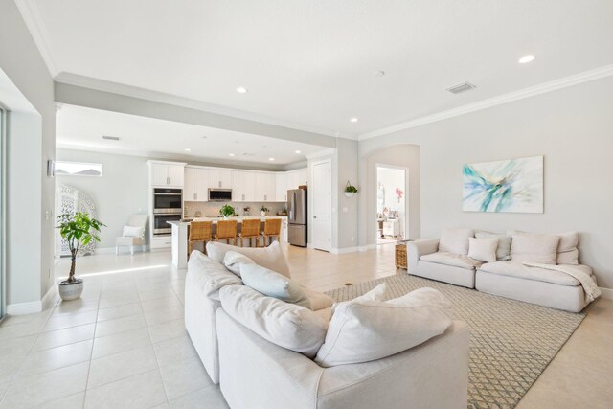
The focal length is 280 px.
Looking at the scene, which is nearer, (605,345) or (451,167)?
(605,345)

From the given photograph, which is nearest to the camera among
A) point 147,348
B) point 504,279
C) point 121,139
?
point 147,348

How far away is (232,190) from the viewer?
891 centimetres

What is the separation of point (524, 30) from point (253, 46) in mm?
2756

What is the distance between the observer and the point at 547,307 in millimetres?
3230

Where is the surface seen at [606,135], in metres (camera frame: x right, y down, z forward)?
(3.84, -0.88, 3.55)

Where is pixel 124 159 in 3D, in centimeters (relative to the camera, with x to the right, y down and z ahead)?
(-483, -119, 734)

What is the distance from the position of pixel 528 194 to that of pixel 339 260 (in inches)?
138

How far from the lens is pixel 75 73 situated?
366 cm

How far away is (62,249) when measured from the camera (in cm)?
647

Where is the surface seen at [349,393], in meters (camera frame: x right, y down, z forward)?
(0.14, 0.64, 0.94)

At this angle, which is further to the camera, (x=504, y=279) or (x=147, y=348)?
(x=504, y=279)

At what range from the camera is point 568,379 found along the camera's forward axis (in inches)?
77.2

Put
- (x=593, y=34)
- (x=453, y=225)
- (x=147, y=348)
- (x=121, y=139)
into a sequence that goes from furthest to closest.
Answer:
(x=121, y=139) → (x=453, y=225) → (x=593, y=34) → (x=147, y=348)

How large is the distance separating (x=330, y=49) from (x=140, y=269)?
16.3 ft

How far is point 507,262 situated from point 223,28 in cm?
441

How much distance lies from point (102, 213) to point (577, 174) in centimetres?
946

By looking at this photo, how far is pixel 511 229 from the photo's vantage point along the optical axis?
4.36 metres

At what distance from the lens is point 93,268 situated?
526 centimetres

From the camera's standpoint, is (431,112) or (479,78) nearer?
(479,78)

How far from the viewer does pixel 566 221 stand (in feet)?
12.7

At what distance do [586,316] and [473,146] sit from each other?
2881 millimetres

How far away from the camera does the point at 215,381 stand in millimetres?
1890
